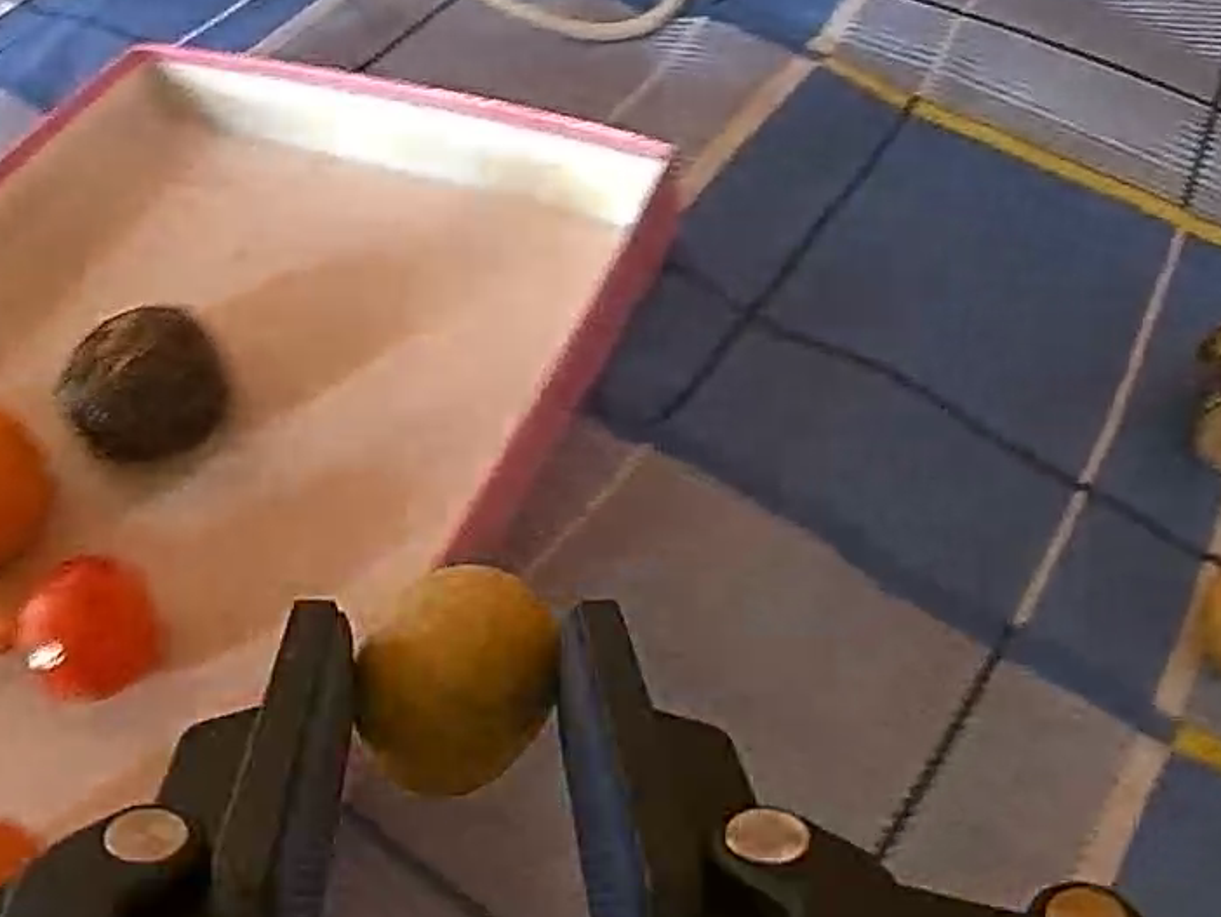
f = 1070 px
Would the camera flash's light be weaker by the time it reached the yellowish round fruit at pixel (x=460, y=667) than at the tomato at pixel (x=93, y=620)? no
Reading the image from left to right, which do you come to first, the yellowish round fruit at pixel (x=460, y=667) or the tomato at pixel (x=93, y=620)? the tomato
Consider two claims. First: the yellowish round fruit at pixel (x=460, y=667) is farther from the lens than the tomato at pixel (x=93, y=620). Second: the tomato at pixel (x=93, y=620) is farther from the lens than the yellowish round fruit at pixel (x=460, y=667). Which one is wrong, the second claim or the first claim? the first claim
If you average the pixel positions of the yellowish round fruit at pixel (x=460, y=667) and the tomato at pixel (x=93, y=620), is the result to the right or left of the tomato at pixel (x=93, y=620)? right
